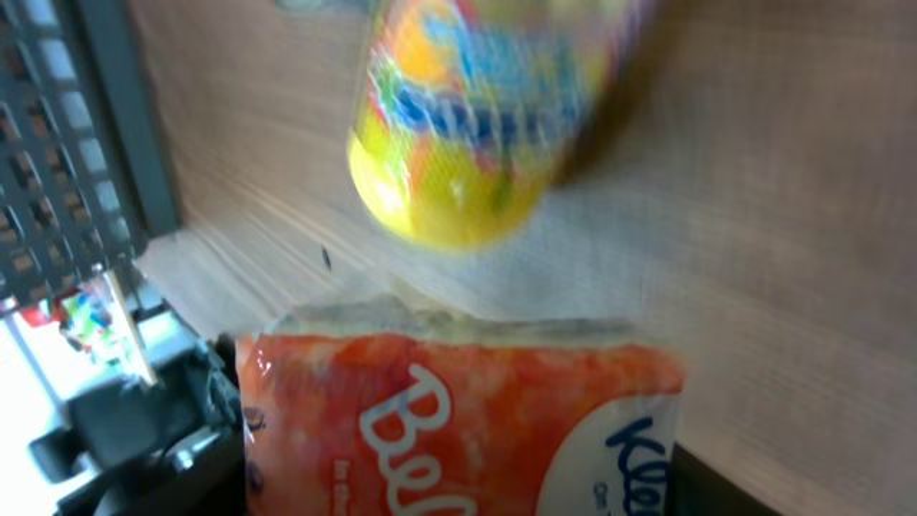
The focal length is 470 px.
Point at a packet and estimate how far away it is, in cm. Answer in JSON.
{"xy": [427, 410], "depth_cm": 6.4}
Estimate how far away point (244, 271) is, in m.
0.375
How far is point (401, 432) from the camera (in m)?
0.064
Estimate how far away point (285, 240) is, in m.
0.301
